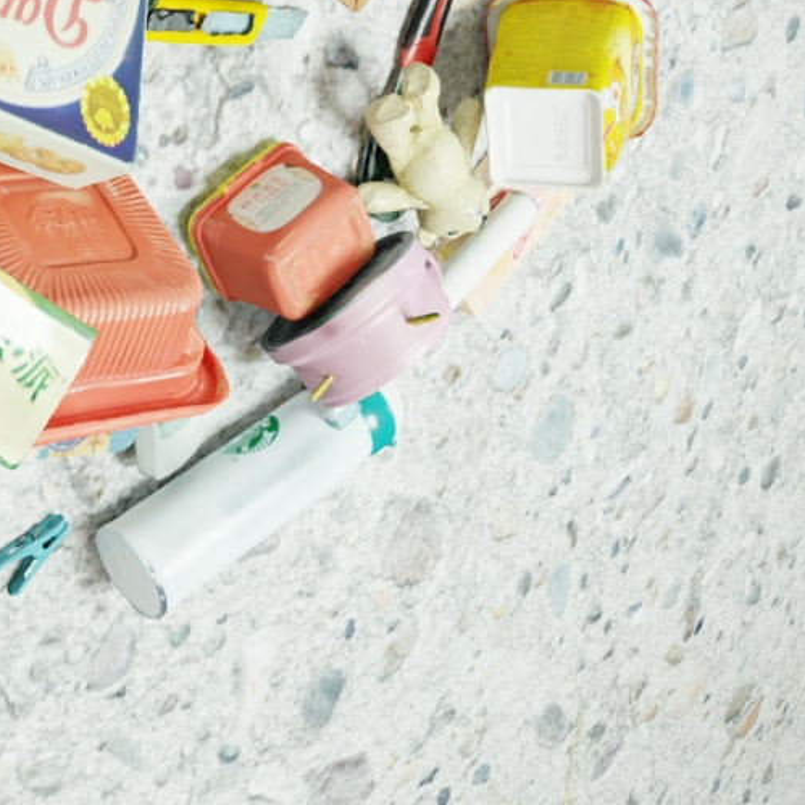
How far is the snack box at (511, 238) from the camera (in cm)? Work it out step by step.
Opposite edges: (560, 188), (465, 312)
Physical size parallel to the image plane ~ 11.4 cm
Size in pixels = sqrt((560 - 465)**2 + (312 - 188)**2) = 156 px
Focal length ~ 1480 px
Distance from the camera = focal length * physical size / size in pixels = 1480 * 11.4 / 156 = 108.2 cm
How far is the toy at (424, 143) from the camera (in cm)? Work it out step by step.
Opposite edges: (426, 64), (426, 246)
Physical size parallel to the image plane ~ 11.6 cm
Size in pixels = 246 - 64 = 182 px
Distance from the camera = focal length * physical size / size in pixels = 1480 * 11.6 / 182 = 94.3 cm
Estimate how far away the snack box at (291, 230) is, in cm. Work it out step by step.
Opposite edges: (219, 296), (344, 180)
Physical size parallel to the image plane ~ 10.3 cm
Size in pixels = sqrt((344 - 219)**2 + (296 - 180)**2) = 171 px
Distance from the camera = focal length * physical size / size in pixels = 1480 * 10.3 / 171 = 89.1 cm
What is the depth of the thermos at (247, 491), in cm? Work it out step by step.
Opposite edges: (114, 586), (395, 392)
Physical size parallel to the image plane ~ 22.2 cm
Size in pixels = sqrt((395 - 114)**2 + (586 - 392)**2) = 341 px
Distance from the camera = focal length * physical size / size in pixels = 1480 * 22.2 / 341 = 96.4 cm
